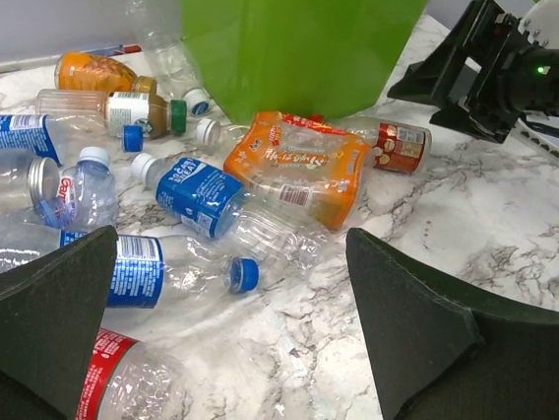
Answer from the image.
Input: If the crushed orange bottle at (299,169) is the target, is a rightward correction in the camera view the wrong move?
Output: No
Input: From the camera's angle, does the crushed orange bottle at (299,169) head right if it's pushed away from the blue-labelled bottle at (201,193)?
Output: Yes
